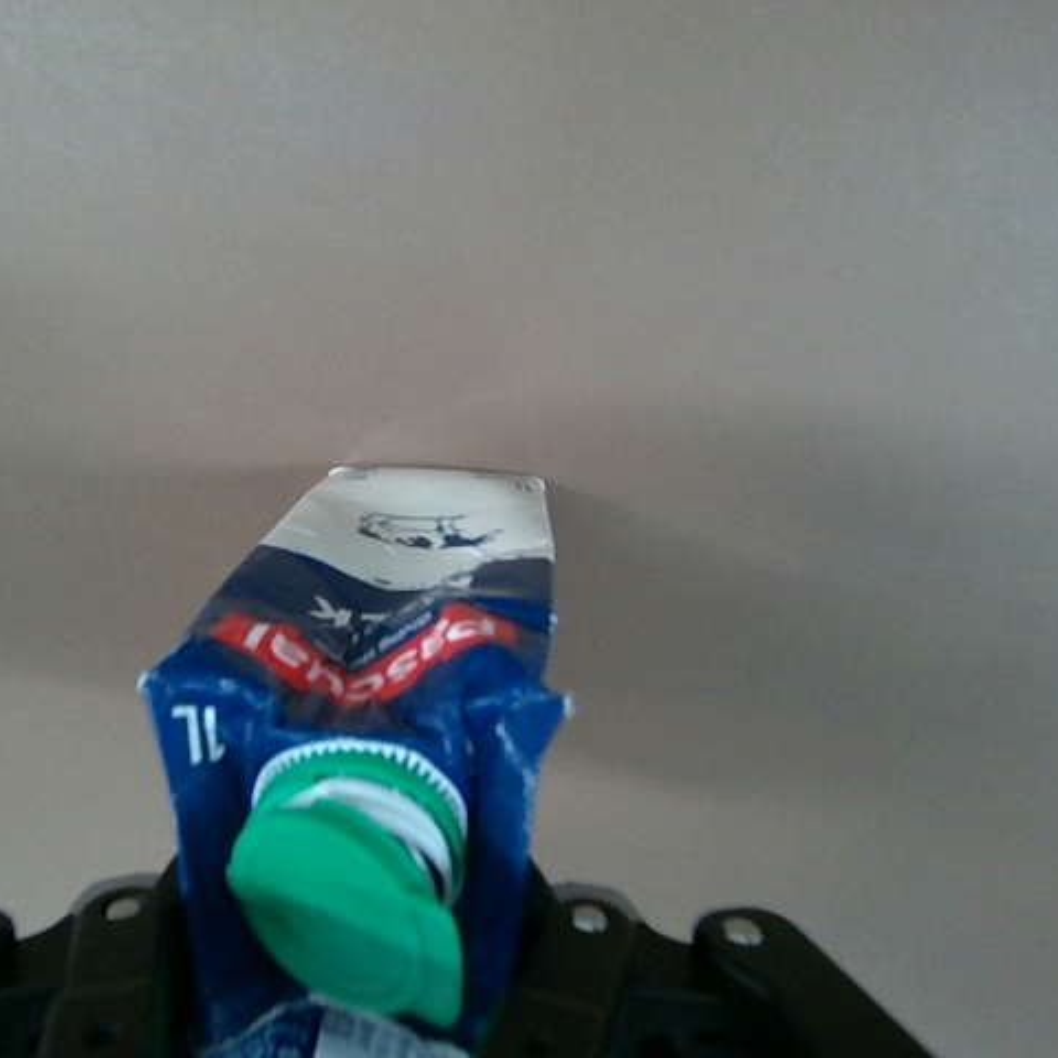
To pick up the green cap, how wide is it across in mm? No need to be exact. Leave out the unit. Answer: 33
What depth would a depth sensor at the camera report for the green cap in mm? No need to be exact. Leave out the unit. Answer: 119
